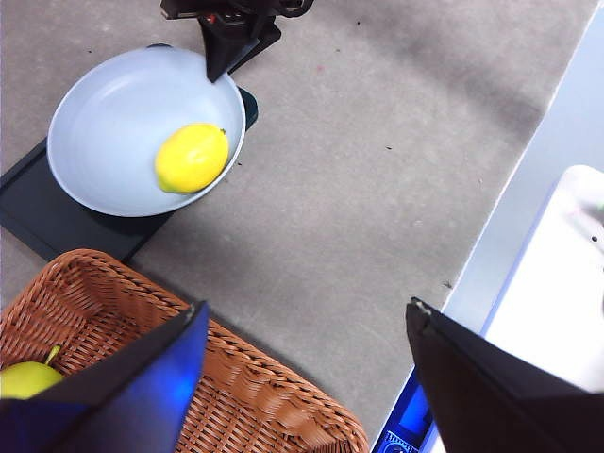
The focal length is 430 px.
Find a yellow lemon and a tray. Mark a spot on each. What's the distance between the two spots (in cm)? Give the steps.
Yellow lemon: pixel (192, 157), depth ≈ 40.6 cm
Tray: pixel (39, 213), depth ≈ 43.3 cm
Difference across the image ≈ 16.9 cm
Depth difference = 43.3 - 40.6 = 2.7 cm
Total distance = sqrt(difference across the image^2 + depth difference^2) = sqrt(16.9^2 + 2.7^2) = 17.1 cm
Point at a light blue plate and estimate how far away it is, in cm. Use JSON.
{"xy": [103, 113], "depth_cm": 47.9}
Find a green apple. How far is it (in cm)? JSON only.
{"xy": [23, 377], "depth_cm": 30.8}
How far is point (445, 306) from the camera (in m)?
0.413
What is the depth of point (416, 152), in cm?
47.8
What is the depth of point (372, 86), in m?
0.513
